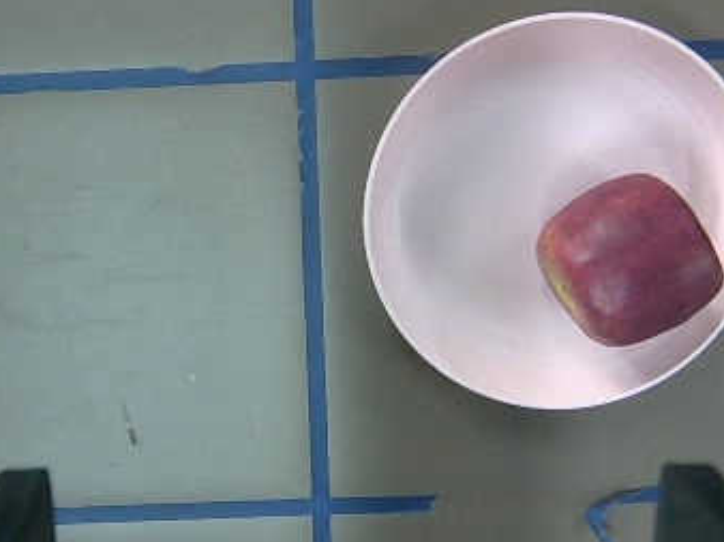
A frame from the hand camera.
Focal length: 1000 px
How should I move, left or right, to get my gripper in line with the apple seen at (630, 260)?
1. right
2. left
1.
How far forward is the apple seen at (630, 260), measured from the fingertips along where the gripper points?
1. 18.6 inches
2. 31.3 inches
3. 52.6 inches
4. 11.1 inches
4.
